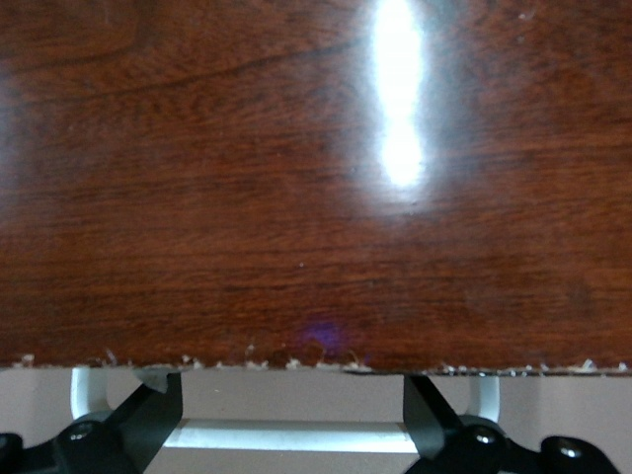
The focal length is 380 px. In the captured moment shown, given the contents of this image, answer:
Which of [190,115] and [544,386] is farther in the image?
[544,386]

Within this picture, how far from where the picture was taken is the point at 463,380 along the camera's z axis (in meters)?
0.288

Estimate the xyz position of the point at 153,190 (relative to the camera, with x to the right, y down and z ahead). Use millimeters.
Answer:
(-46, -14, 105)

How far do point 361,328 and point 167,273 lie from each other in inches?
2.06

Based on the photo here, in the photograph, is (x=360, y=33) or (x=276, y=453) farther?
(x=276, y=453)

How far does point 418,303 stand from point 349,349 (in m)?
0.020

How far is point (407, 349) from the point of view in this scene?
3.67 inches

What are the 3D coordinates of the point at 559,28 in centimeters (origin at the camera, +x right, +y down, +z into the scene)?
(6.7, -5.9, 10.5)

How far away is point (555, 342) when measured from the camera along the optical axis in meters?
0.091

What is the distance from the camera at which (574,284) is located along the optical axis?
93 mm

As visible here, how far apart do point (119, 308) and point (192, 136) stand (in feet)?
0.165

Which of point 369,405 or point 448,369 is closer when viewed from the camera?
point 448,369

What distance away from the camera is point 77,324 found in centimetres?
9.9

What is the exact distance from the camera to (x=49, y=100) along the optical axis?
11.3 centimetres

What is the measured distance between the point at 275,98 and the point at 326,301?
0.058m

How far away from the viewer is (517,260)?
0.095 metres

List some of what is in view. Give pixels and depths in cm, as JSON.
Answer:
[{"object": "white handle", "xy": [296, 434], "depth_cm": 14.6}]

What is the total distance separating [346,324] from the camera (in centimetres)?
9.5
